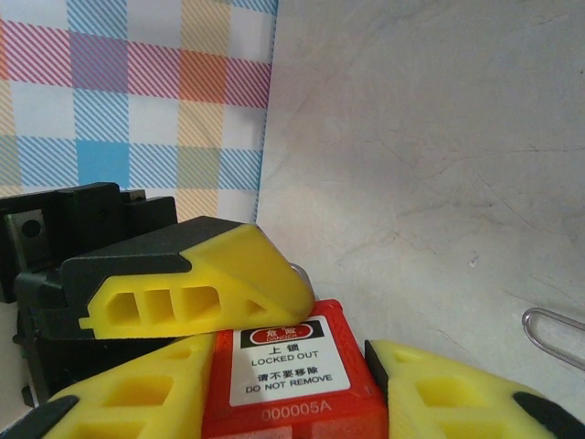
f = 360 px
What distance separates the spot at x=263, y=51 from the camera? Tell me briefly. Answer: The estimated depth of the spot at x=263, y=51 from the camera is 27.6 inches.
What distance separates the spot at x=515, y=230 from the camera? Tell me briefly. Answer: The estimated depth of the spot at x=515, y=230 from the camera is 9.7 inches.
What distance separates the spot at x=335, y=127 from the camera? Tell me briefly. Answer: The estimated depth of the spot at x=335, y=127 from the camera is 18.2 inches.
What distance separates the spot at x=207, y=380 from the camera? Tell me briefly. Answer: The estimated depth of the spot at x=207, y=380 from the camera is 3.1 inches.
What distance separates the spot at x=381, y=18 from the camera? Tell me briefly. Answer: The estimated depth of the spot at x=381, y=18 from the camera is 14.7 inches.
